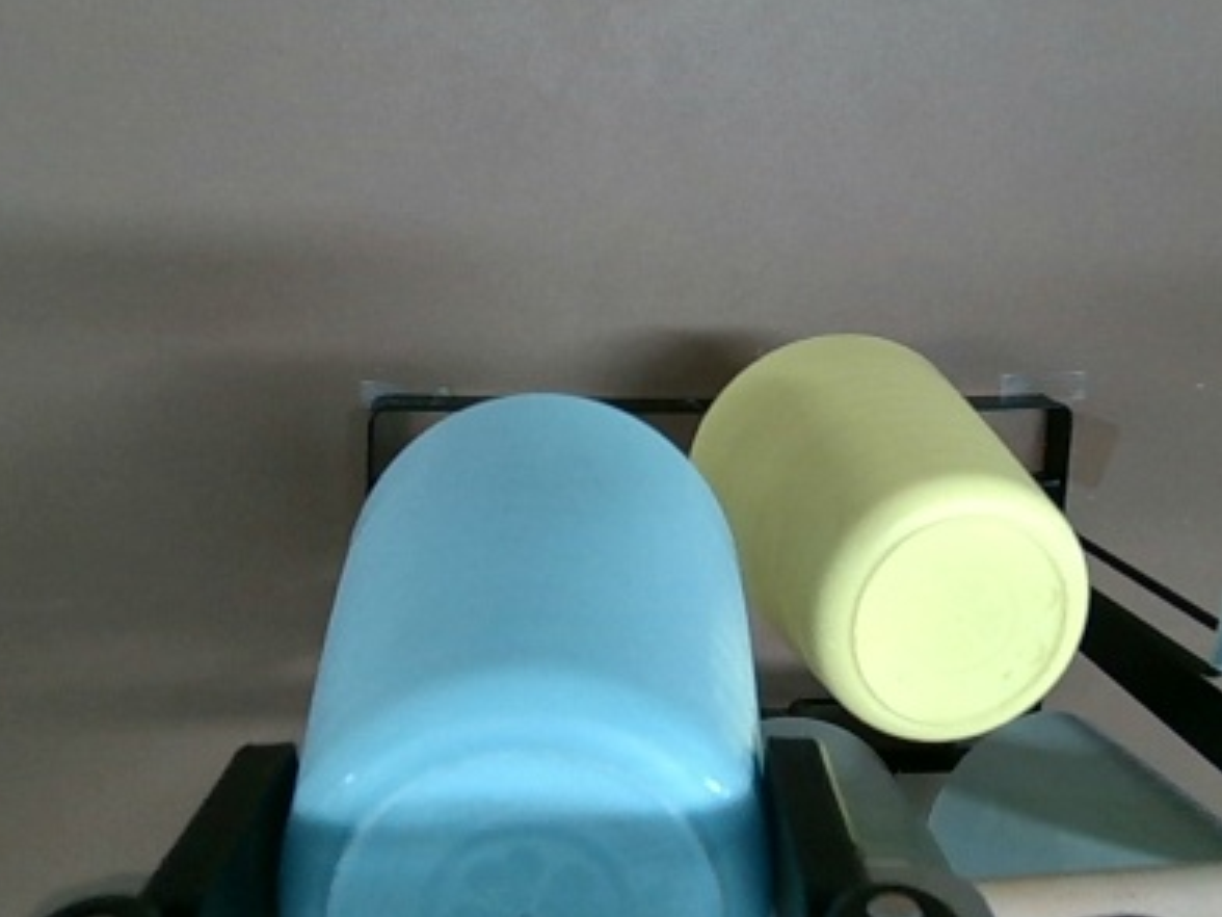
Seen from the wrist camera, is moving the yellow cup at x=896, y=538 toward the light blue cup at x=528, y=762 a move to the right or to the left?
Left.

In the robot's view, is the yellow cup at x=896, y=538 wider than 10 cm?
No.

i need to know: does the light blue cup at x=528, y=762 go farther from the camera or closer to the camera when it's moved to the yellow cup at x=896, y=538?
Farther.

